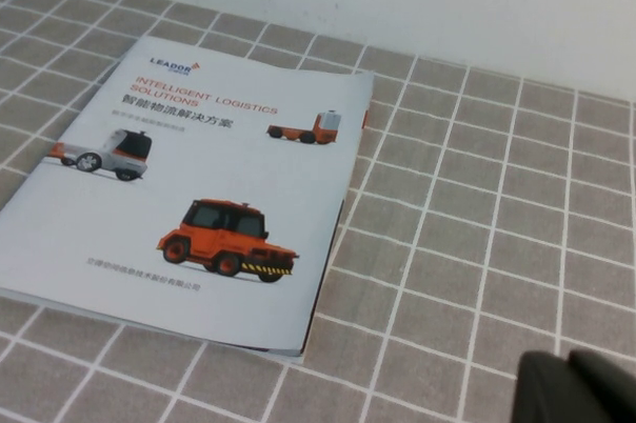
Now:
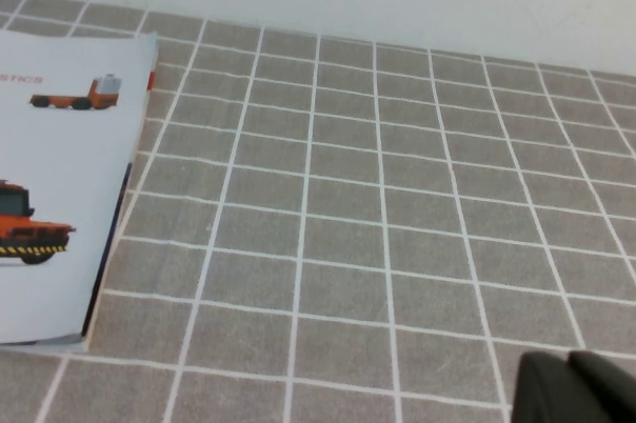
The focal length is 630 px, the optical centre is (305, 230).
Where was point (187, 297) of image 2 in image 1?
[380, 330]
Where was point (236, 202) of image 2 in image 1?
[426, 247]
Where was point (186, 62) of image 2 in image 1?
[395, 100]
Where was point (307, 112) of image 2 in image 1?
[501, 161]
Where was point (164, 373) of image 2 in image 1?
[358, 393]
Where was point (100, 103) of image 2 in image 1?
[322, 138]
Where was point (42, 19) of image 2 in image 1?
[278, 48]
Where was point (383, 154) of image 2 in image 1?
[570, 214]
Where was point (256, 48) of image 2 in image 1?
[459, 90]
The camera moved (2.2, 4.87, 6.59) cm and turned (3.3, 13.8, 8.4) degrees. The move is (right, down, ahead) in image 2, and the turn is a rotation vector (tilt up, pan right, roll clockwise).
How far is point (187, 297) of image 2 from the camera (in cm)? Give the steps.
Match in image 1: (380, 330)
Lens distortion: small
With the camera's turn undone = (380, 330) rotated by (-3.3, -13.8, -8.4) degrees = (245, 366)
Parallax in y = 366 - 297 = 69 px
Pixels from centre = 366 - 230 = 136 px
Depth = (focal length · move down - pixels from centre · move ahead) / parallax = (630 · 4.87 - 136 · 6.59) / 69 = (3068.1 - 896.24) / 69 = 2171.86 / 69 = 31.5 cm
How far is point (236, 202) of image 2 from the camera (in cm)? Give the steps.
Match in image 1: (426, 247)
Lens distortion: small
With the camera's turn undone = (426, 247) rotated by (-3.3, -13.8, -8.4) degrees = (277, 276)
Parallax in y = 276 - 202 = 74 px
Pixels from centre = 276 - 230 = 46 px
Depth = (focal length · move down - pixels from centre · move ahead) / parallax = (630 · 4.87 - 46 · 6.59) / 74 = (3068.1 - 303.14) / 74 = 2764.96 / 74 = 37.4 cm
